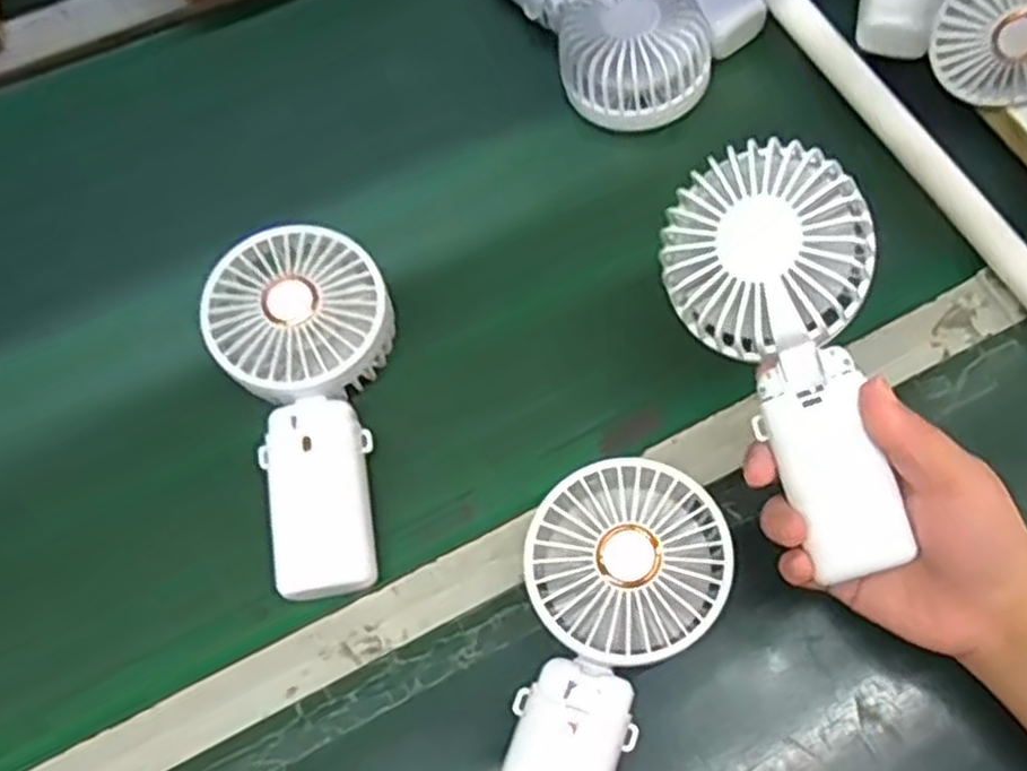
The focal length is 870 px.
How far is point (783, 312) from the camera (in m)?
0.347
